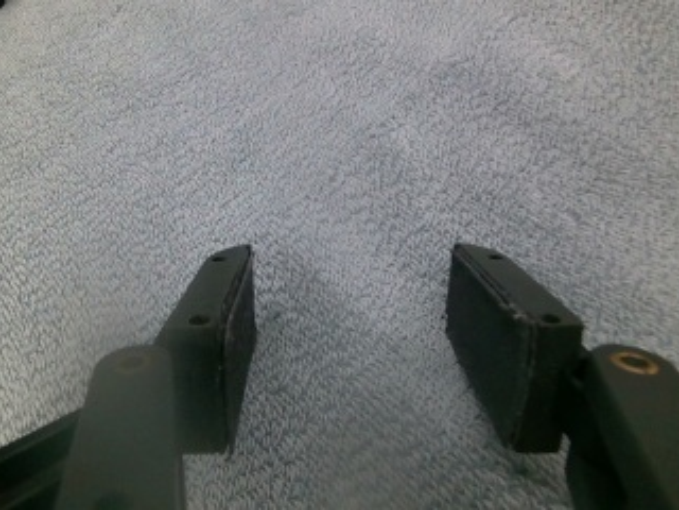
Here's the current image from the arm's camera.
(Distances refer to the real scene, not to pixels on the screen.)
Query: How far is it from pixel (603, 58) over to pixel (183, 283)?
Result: The Euclidean distance from pixel (603, 58) to pixel (183, 283) measures 6.4 in.
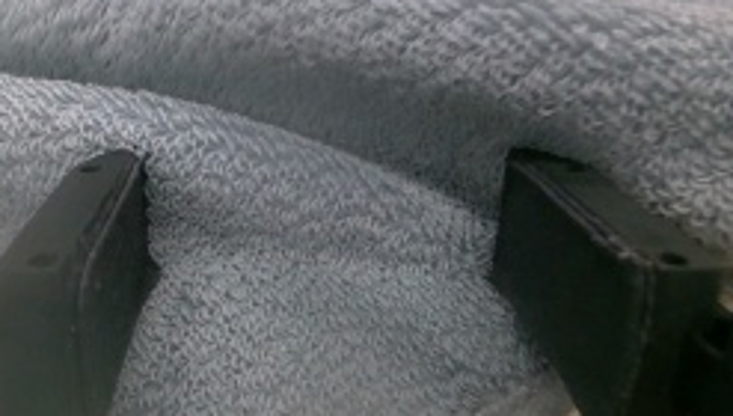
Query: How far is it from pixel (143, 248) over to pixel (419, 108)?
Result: The Euclidean distance from pixel (143, 248) to pixel (419, 108) measures 1.8 in.
